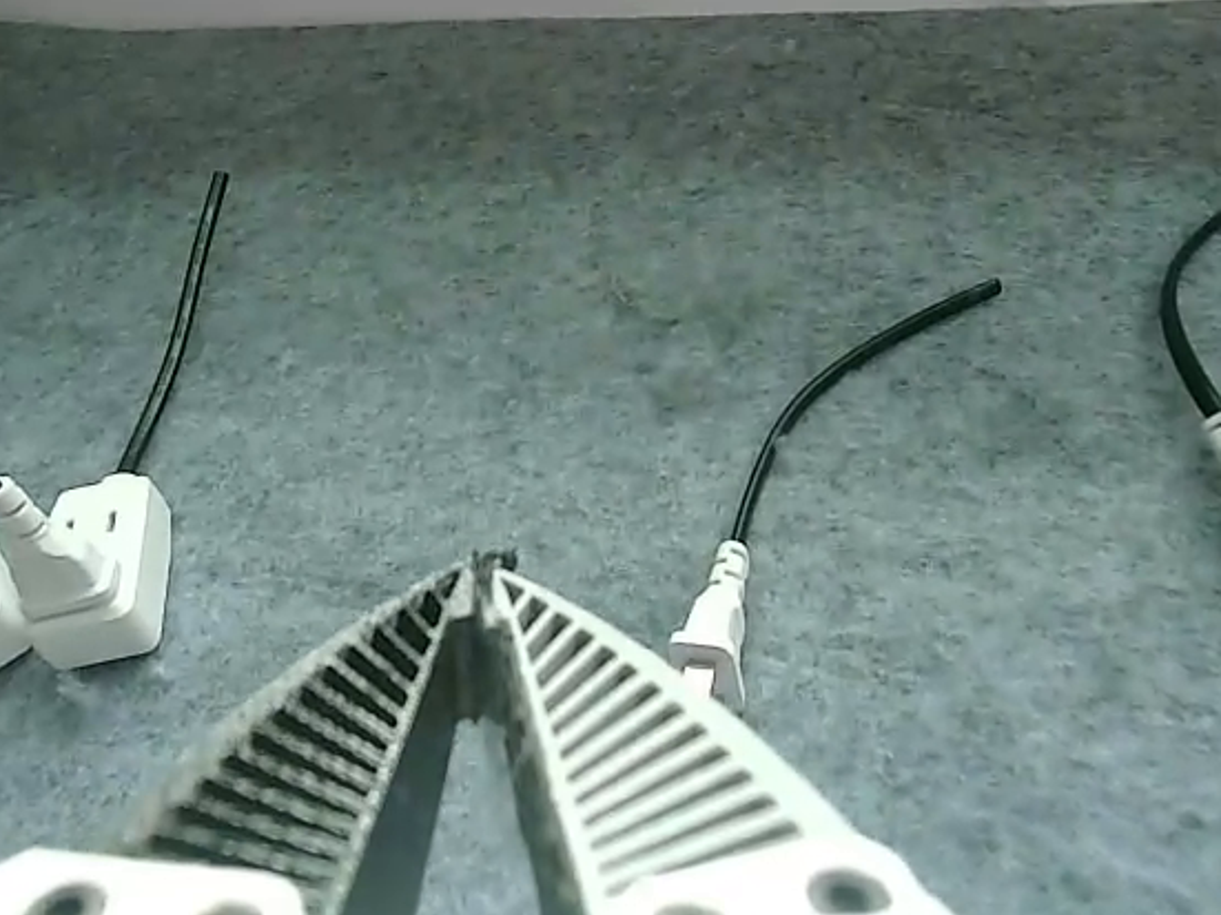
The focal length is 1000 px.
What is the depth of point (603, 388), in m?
0.295
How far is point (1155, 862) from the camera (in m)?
0.192
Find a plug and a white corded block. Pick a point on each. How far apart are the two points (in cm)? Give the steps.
Plug: at (91, 563), depth: about 24.3 cm
White corded block: at (705, 648), depth: about 21.3 cm
Gap across the image: about 14.4 cm
Depth gap = 24.3 - 21.3 = 3.0 cm
Total distance = sqrt(gap across the image^2 + depth gap^2) = sqrt(14.4^2 + 3.0^2) = 14.7 cm
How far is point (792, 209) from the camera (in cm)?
33.4
